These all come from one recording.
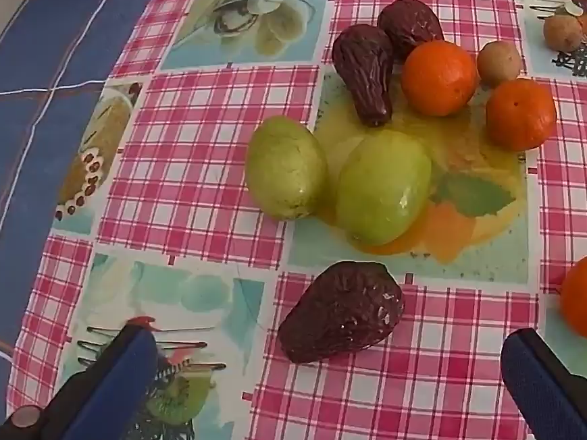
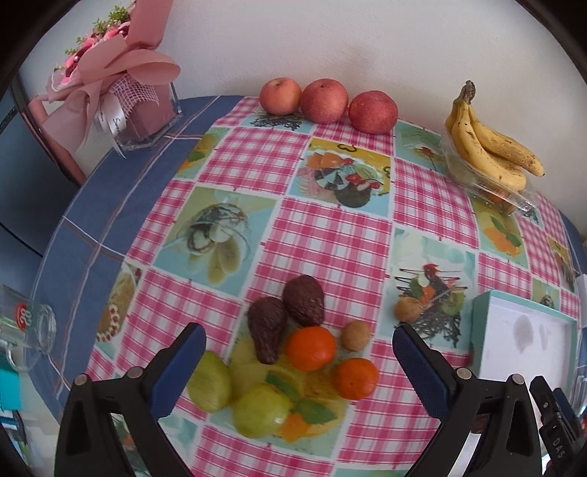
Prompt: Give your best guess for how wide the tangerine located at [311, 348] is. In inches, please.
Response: About 1.6 inches

